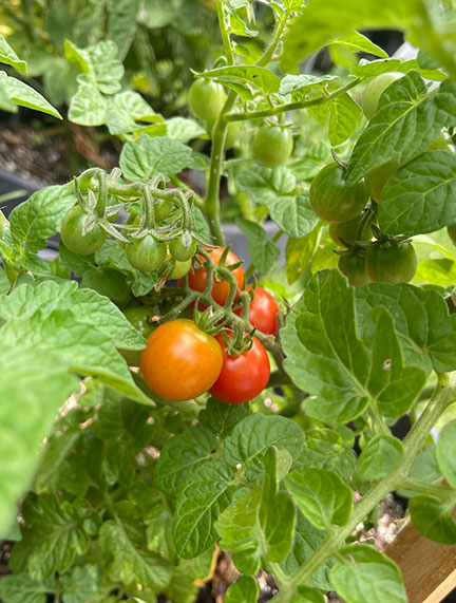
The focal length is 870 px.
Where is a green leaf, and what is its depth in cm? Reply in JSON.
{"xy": [345, 355], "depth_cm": 27.1}
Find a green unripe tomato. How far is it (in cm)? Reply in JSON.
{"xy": [337, 194], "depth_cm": 31.1}
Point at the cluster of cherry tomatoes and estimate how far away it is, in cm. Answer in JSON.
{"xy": [207, 353], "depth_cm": 33.0}
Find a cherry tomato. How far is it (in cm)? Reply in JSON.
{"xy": [181, 360], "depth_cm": 31.9}
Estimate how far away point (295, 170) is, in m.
0.414
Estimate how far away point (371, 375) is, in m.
0.263
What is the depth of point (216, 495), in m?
0.315
